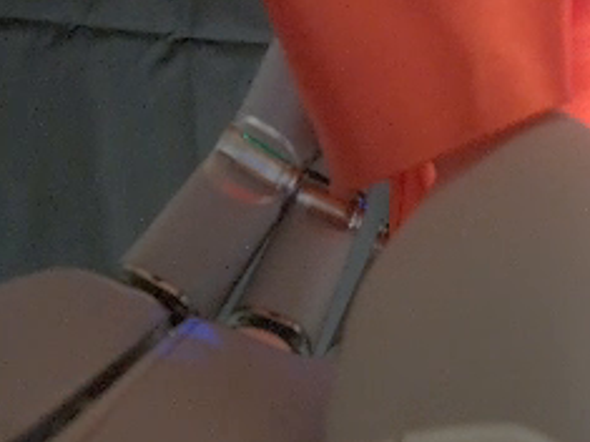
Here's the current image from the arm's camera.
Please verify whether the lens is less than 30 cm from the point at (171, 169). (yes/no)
No
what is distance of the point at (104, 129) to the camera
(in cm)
58.7 cm
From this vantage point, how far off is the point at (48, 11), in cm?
55.3 cm
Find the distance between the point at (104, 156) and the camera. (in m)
0.594 m
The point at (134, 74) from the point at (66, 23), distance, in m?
0.060 m
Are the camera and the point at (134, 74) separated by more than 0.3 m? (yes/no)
Yes
